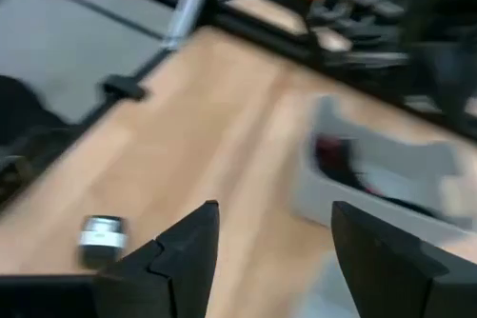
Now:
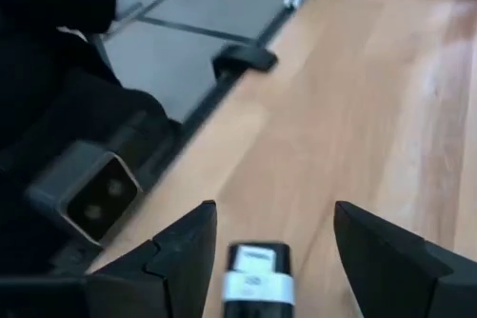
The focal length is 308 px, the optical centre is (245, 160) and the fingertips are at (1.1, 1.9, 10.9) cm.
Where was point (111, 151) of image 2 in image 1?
[15, 155]
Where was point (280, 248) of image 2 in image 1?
[119, 219]
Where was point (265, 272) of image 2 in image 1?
[108, 232]
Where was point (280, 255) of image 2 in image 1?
[120, 223]
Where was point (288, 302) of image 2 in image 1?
[120, 247]
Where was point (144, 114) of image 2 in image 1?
[39, 127]
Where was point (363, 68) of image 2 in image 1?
[206, 111]
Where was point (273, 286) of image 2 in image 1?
[111, 239]
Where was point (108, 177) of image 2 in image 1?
[7, 171]
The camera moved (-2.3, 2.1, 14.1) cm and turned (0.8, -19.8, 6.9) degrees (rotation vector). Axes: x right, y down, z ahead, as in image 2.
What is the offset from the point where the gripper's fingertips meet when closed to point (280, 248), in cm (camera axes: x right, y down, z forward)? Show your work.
Same point in image 1: (119, 219)
Lens distortion: small
Corrected for the turn = (119, 219) rotated by (-0.8, 19.8, -6.9) degrees = (239, 227)
Shift in x = 239 - 280 = -41 px
Pixels from centre = 239 - 245 = -6 px
Depth = (focal length × move right - pixels from centre × move ahead) / shift = (308 × (-2.3) - (-6) × 14.1) / (-41) = (-708.4 - (-84.6)) / (-41) = -623.8 / (-41) = 15.2 cm
Right of the camera = (x - centre x) × depth / focal length = (280 - 245) × 15.2 / 308 = 1.7 cm
Down from the camera = (y - centre y) × depth / focal length = (248 - 160) × 15.2 / 308 = 4.3 cm
From the fingertips = (right, down, depth) - fingertips = (1.7, 4.3, 15.2) - (1.1, 1.9, 10.9) = (0.6, 2.4, 4.3) cm
If I closed now, would that point be between the fingertips? no
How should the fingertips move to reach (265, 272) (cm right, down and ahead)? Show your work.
Same point in image 1: (108, 232)
Lens distortion: small
Corrected for the turn = (108, 232) rotated by (-0.8, 19.8, -6.9) degrees = (231, 239)
Shift in x = 231 - 265 = -34 px
Pixels from centre = 231 - 245 = -14 px
Depth = (focal length × move right - pixels from centre × move ahead) / shift = (308 × (-2.3) - (-14) × 14.1) / (-34) = (-708.4 - (-197.4)) / (-34) = -511 / (-34) = 15.0 cm
Right of the camera = (x - centre x) × depth / focal length = (265 - 245) × 15.0 / 308 = 1.0 cm
Down from the camera = (y - centre y) × depth / focal length = (272 - 160) × 15.0 / 308 = 5.5 cm
From the fingertips = (right, down, depth) - fingertips = (1.0, 5.5, 15.0) - (1.1, 1.9, 10.9) = (-0.1, 3.6, 4.1) cm
If I closed now, would that point be between the fingertips? no
